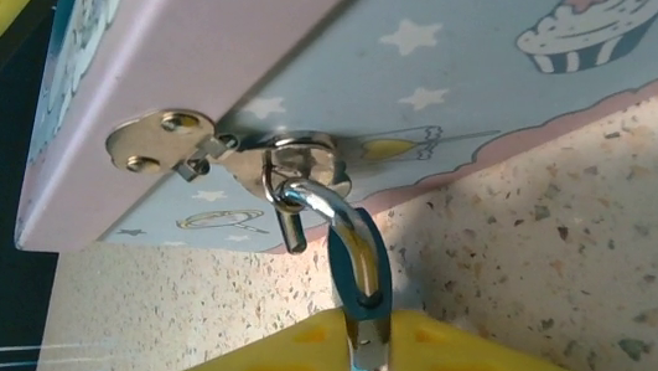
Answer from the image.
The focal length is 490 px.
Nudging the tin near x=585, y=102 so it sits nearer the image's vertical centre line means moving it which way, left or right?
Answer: left
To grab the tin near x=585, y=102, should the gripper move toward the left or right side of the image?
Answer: right
